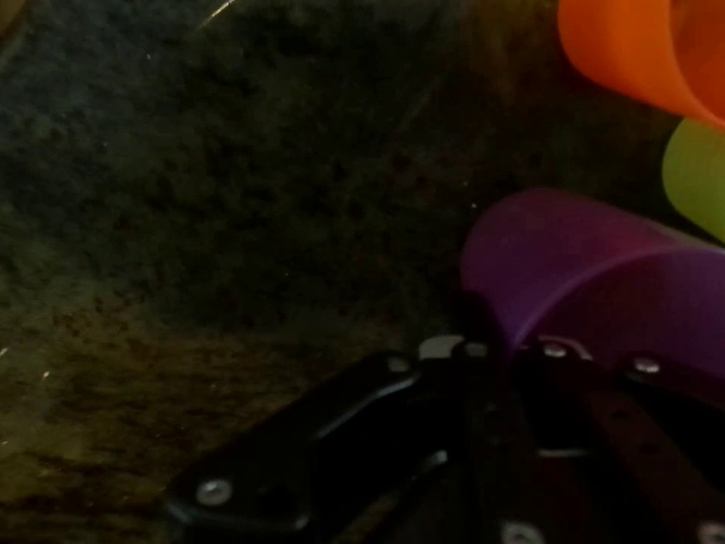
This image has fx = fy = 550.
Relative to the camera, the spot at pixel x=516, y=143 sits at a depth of 22.6 cm.
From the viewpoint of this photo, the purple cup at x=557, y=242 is 16.2 cm away.
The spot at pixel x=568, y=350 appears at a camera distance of 12.8 cm.
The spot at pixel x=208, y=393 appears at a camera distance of 25.2 cm.
